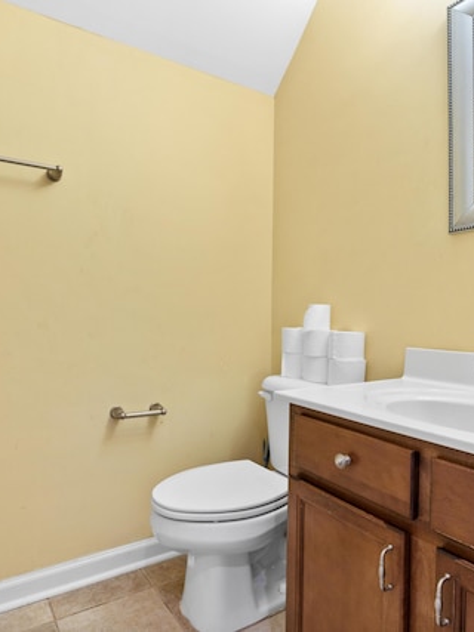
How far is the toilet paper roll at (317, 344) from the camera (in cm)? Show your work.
Edges: (301, 343), (329, 343)
Actual size ≈ 10.3 cm
Apparent size = 329 - 301 = 28 px
Focal length ≈ 420 px
Distance from the camera = focal length * actual size / apparent size = 420 * 10.3 / 28 = 154.5 cm
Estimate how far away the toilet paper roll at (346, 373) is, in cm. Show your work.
Edges: (328, 371), (366, 371)
Actual size ≈ 13.3 cm
Apparent size = 366 - 328 = 38 px
Distance from the camera = focal length * actual size / apparent size = 420 * 13.3 / 38 = 147.0 cm
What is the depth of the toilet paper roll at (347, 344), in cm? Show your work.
Edges: (329, 344), (365, 344)
Actual size ≈ 12.5 cm
Apparent size = 365 - 329 = 36 px
Distance from the camera = focal length * actual size / apparent size = 420 * 12.5 / 36 = 145.8 cm
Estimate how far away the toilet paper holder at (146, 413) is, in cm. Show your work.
Edges: (109, 414), (166, 409)
Actual size ≈ 22.3 cm
Apparent size = sqrt((166 - 109)^2 + (414 - 409)^2) = 57 px
Distance from the camera = focal length * actual size / apparent size = 420 * 22.3 / 57 = 164.3 cm
